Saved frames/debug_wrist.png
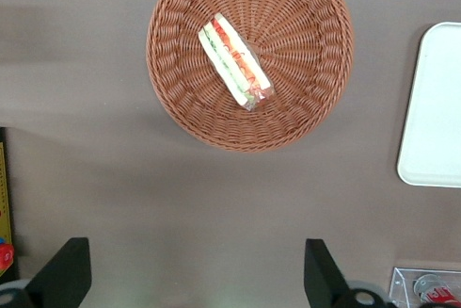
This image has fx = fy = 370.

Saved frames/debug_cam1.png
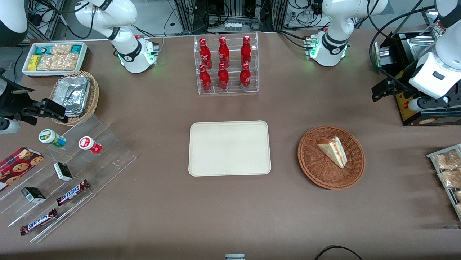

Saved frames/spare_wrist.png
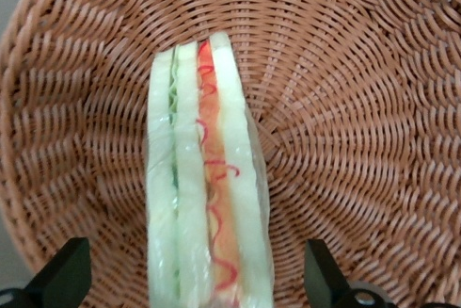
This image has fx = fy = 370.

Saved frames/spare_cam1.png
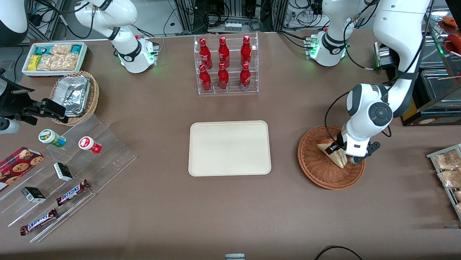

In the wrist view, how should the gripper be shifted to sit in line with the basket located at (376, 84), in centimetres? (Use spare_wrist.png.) 10.5 to the right, 6.7 up
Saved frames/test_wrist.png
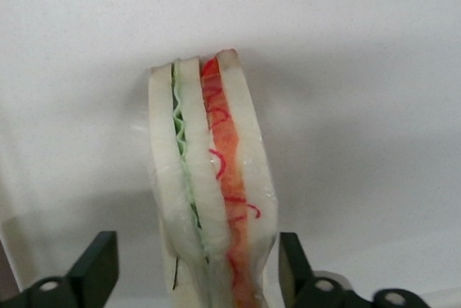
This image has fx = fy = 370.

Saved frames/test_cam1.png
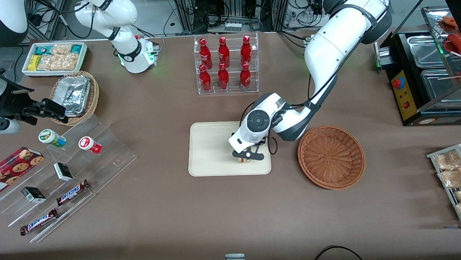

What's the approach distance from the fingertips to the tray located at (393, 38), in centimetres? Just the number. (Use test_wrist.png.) 5.7
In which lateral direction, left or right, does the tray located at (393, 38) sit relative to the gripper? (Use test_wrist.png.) right
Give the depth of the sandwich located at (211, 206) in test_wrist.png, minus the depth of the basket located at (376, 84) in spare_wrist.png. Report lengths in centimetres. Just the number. -8.6
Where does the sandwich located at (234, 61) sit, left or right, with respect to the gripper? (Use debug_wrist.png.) right
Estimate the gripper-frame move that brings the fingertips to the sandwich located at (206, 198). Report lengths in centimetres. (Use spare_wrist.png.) 0.3 to the right, 2.4 up, 0.6 back
